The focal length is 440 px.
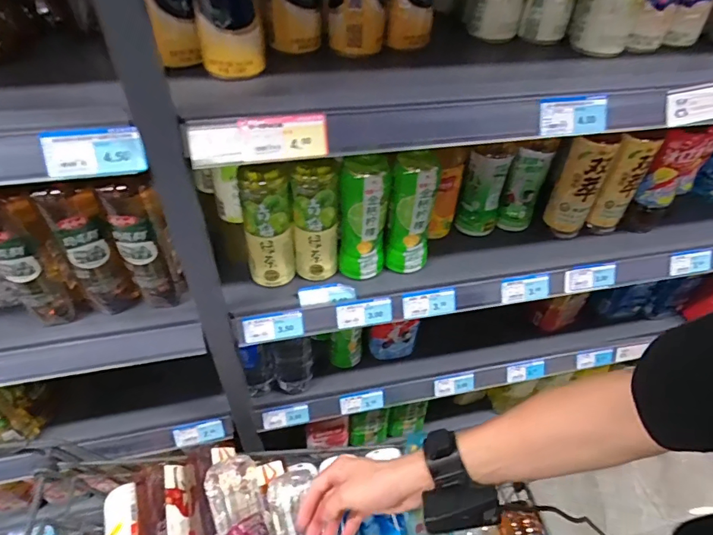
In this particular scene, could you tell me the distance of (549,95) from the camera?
1.514 ft

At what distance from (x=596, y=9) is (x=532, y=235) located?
0.328 meters

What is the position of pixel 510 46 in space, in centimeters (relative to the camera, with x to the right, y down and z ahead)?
(20.5, -29.5, 58.7)

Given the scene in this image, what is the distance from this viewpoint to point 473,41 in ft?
1.920

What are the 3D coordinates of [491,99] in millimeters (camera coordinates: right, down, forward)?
(138, -172, 452)

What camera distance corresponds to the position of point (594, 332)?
2.973 feet

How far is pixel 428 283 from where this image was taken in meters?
0.640

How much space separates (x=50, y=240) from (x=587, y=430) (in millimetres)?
595

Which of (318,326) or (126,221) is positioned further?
(318,326)

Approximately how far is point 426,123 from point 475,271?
289 millimetres

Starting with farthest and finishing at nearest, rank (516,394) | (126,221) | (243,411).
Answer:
(516,394) → (243,411) → (126,221)

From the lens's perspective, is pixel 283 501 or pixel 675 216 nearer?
pixel 283 501

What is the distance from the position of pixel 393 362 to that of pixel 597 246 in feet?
1.323

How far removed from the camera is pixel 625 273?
69.4 centimetres

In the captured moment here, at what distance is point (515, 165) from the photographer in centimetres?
65.9

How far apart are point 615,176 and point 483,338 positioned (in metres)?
0.379

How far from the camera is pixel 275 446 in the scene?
0.902 meters

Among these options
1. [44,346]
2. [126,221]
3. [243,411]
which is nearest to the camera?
[126,221]

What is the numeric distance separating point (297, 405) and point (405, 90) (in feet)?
1.835

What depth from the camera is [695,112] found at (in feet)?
1.611

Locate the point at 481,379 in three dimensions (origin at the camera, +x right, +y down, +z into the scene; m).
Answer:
(0.239, 0.214, 0.842)

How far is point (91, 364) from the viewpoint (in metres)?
0.574
